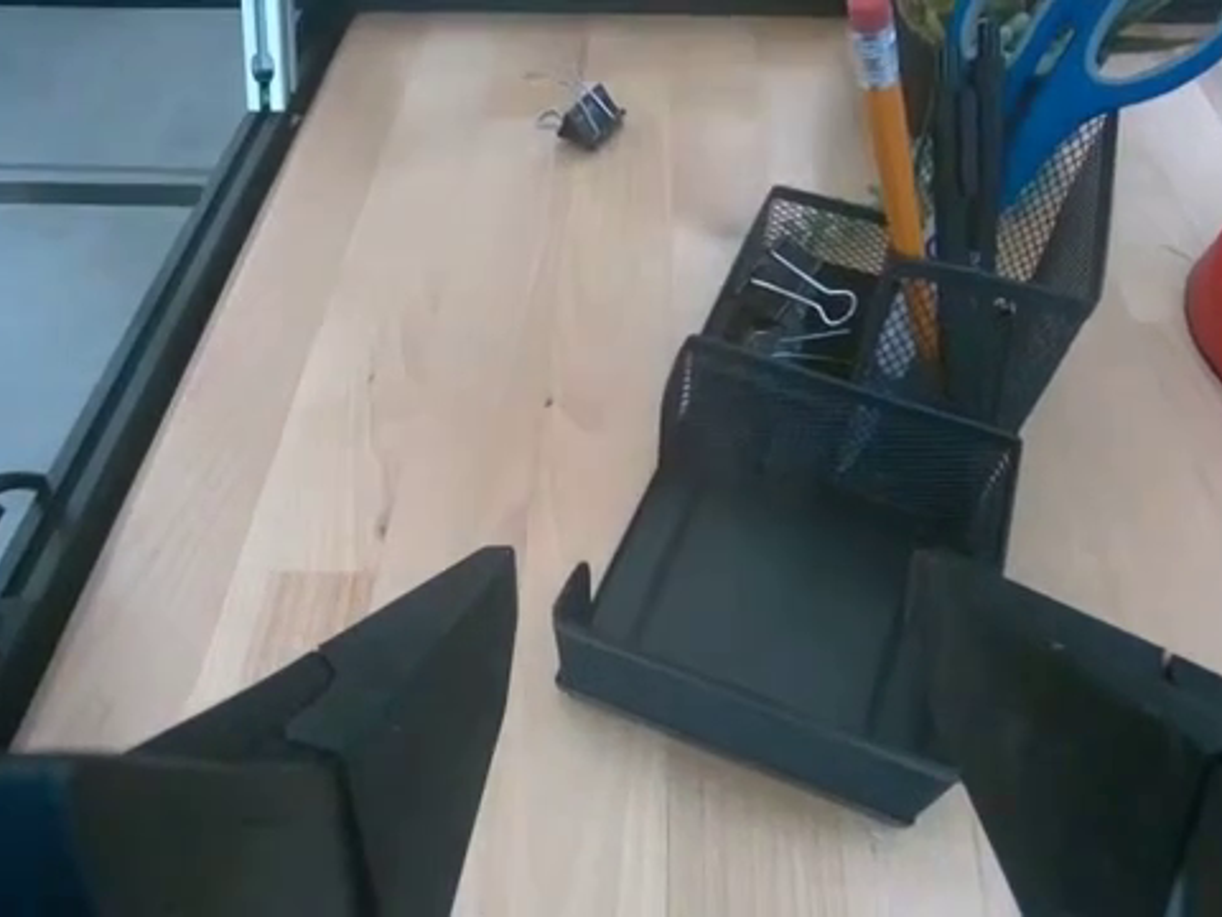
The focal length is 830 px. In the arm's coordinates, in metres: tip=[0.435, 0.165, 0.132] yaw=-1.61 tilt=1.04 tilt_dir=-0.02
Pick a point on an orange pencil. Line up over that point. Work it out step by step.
Orange pencil: pixel (879, 103)
Spot straight below the gripper: (699, 862)
Gap right in the image ~ 0.035 m
Gap up in the image ~ 0.100 m
Image right, in the arm's axes = (cos(yaw), sin(yaw)) = (cos(-1.61), sin(-1.61)) = (-0.039, -0.999)
Image up, in the arm's axes = (-sin(yaw), cos(yaw)) = (0.999, -0.039)
Move = gap right * image right + gap up * image up = 0.035 * (-0.039, -0.999) + 0.100 * (0.999, -0.039) = (0.099, -0.039) m
New position = tip + move = (0.435, 0.165) + (0.099, -0.039) = (0.534, 0.126) m
Distance to move = sqrt(0.099**2 + (-0.039)**2) = 0.106 m
Lined up already (within 0.02 m)? 0.106 >= 0.02, so no
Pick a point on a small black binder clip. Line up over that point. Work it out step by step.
Small black binder clip: pixel (586, 115)
Spot straight below the gripper: (699, 862)
Gap right in the image ~ -0.044 m
Gap up in the image ~ 0.329 m
Image right, in the arm's axes = (cos(yaw), sin(yaw)) = (cos(-1.61), sin(-1.61)) = (-0.039, -0.999)
Image up, in the arm's axes = (-sin(yaw), cos(yaw)) = (0.999, -0.039)
Move = gap right * image right + gap up * image up = -0.044 * (-0.039, -0.999) + 0.329 * (0.999, -0.039) = (0.330, 0.031) m
New position = tip + move = (0.435, 0.165) + (0.330, 0.031) = (0.765, 0.196) m
Distance to move = sqrt(0.330**2 + 0.031**2) = 0.331 m
Lined up already (within 0.02 m)? 0.331 >= 0.02, so no
